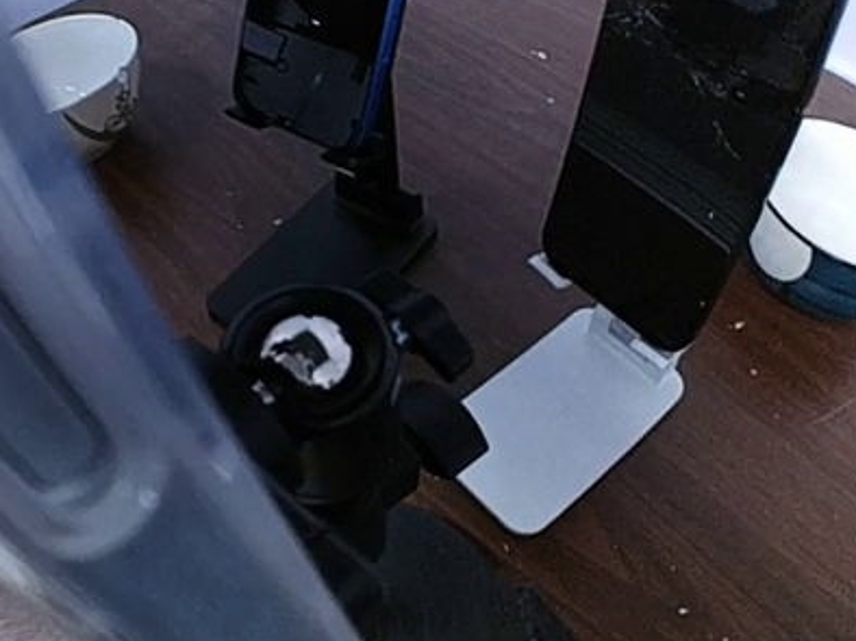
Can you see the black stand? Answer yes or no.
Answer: Yes.
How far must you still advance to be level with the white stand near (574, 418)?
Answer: 18cm.
